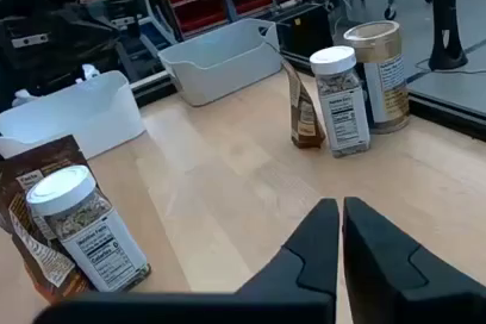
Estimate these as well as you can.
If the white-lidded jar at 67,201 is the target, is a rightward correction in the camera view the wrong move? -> yes
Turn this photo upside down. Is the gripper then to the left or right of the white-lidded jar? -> left
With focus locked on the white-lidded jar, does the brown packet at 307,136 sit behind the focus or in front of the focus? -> behind the focus
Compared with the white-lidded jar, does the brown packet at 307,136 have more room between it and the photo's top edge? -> no
